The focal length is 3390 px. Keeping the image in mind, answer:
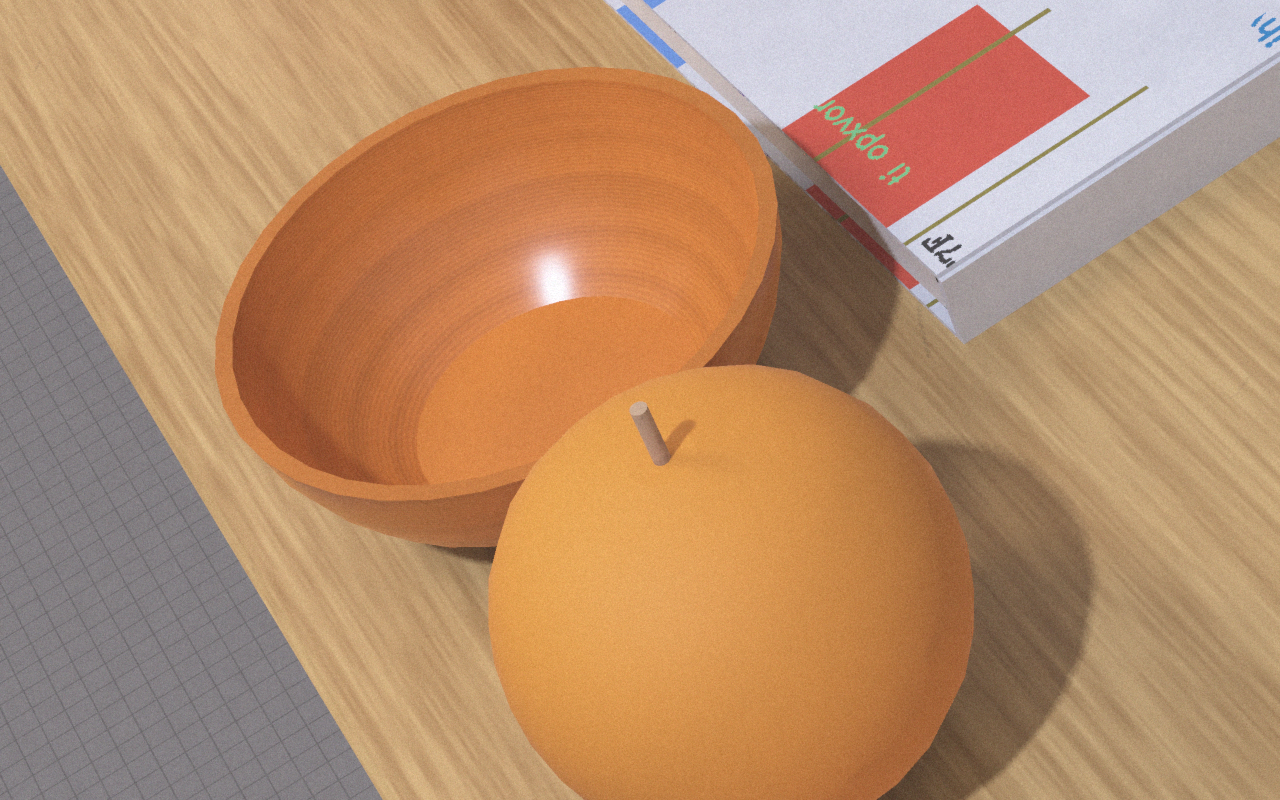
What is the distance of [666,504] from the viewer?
449mm

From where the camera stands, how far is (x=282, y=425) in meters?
0.54

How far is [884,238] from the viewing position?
21.85 inches

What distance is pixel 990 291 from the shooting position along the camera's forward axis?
536 mm

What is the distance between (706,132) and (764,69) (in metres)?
0.04

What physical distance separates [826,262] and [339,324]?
82 millimetres

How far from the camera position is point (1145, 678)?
483 mm

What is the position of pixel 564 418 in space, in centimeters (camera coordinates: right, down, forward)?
(-1.2, 0.3, 55.2)

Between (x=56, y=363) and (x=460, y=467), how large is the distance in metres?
1.56

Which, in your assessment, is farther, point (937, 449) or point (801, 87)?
point (801, 87)

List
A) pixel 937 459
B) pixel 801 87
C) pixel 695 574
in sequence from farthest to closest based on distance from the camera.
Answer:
pixel 801 87 > pixel 937 459 > pixel 695 574

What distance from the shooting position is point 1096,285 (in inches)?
21.24

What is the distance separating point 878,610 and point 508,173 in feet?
0.49

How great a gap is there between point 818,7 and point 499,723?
145 mm

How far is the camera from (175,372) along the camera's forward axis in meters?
0.60

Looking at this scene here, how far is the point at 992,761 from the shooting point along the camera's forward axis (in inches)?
18.97

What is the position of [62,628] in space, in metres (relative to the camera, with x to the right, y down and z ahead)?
(-0.327, 0.129, 1.918)

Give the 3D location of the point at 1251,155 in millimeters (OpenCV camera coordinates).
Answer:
(99, -40, 548)

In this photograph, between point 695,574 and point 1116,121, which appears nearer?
point 695,574

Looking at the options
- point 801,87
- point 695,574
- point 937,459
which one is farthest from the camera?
point 801,87

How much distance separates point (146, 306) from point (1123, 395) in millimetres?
188

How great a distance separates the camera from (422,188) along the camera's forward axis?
570 mm
